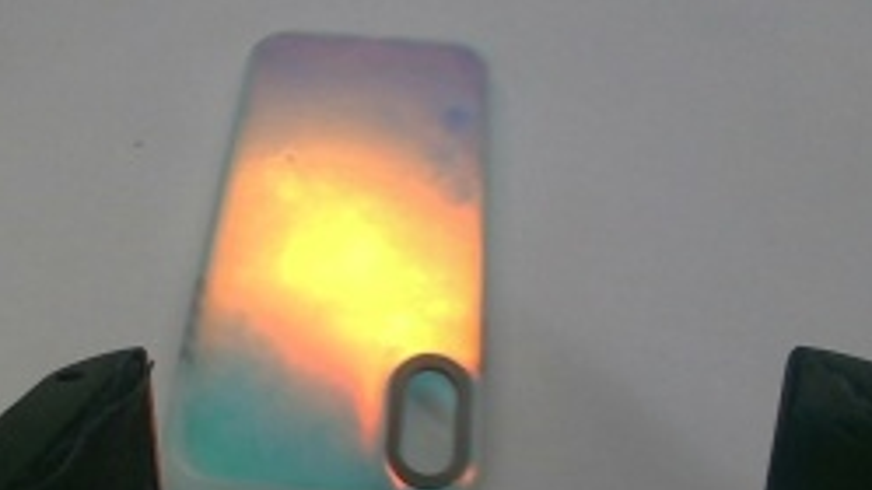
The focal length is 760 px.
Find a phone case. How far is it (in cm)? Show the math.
Position in the image: (330, 362)
Endpoints: (208, 262), (480, 283)
Size in the image = √((480 - 208)² + (283 - 262)²) = 273 px
Actual size ≈ 7.3 cm
Depth = focal length × actual size / size in the image = 760 × 7.3 / 273 = 20.3 cm
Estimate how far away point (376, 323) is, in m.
0.197
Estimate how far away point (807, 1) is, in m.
0.265
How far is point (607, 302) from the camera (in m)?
0.205
